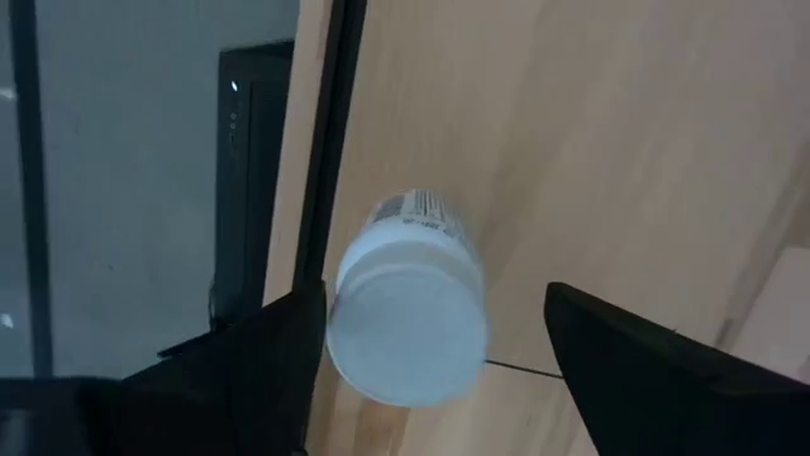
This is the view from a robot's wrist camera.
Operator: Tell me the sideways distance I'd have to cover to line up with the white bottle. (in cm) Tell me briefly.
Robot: 1.0 centimetres left.
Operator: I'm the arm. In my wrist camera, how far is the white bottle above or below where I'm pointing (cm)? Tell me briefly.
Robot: Jog 0.3 centimetres up.
